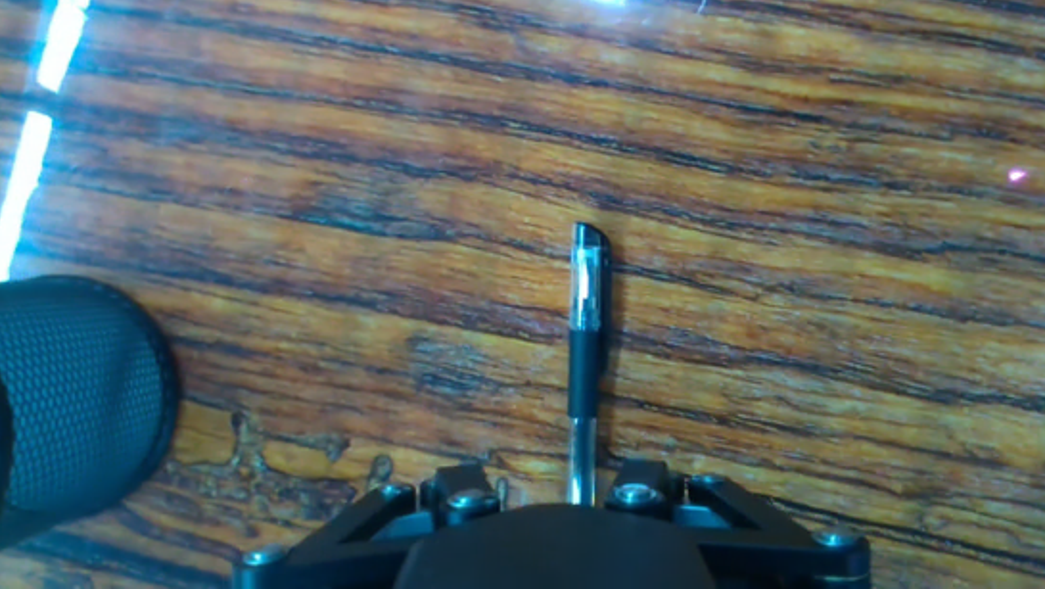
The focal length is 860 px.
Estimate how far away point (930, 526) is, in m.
0.29
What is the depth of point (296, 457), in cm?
29.7
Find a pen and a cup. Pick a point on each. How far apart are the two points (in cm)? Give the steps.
Pen: at (585, 350), depth: about 28.8 cm
Cup: at (45, 401), depth: about 23.8 cm
Gap across the image: about 14.9 cm
Depth gap = 28.8 - 23.8 = 5.0 cm
Total distance = sqrt(gap across the image^2 + depth gap^2) = sqrt(14.9^2 + 5.0^2) = 15.7 cm
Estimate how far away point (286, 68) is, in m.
0.30
